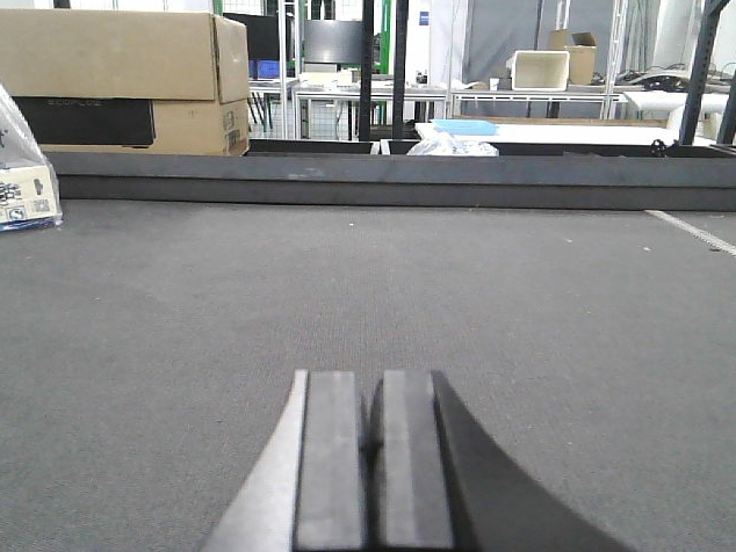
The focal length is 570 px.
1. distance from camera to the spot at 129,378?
approximately 0.436 m
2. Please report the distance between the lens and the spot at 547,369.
approximately 0.459 m
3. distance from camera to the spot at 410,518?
approximately 0.080 m
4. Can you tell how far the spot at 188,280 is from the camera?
approximately 0.617 m
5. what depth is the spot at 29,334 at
approximately 0.498 m
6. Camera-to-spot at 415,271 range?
approximately 0.653 m
